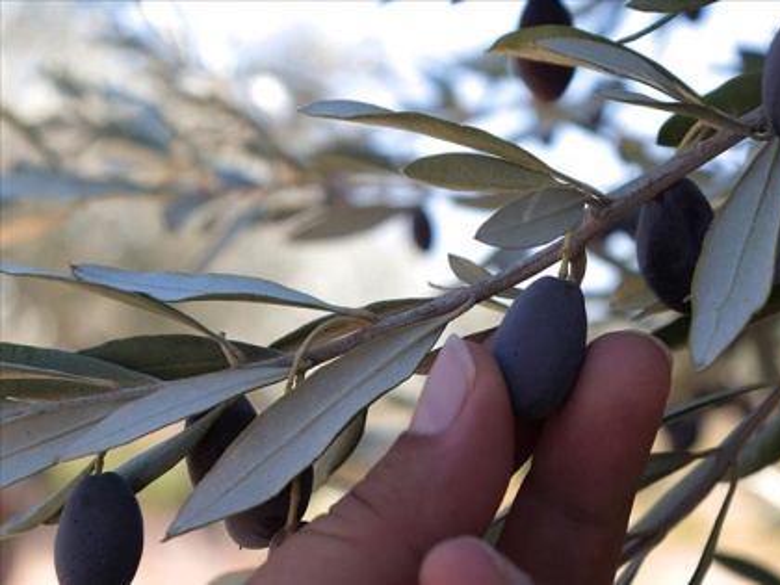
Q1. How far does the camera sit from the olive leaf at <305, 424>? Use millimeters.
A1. I'd estimate 335 mm.

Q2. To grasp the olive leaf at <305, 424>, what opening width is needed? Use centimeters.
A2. I'd estimate 1.0 cm.

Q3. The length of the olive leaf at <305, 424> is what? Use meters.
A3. It measures roughly 0.055 m.

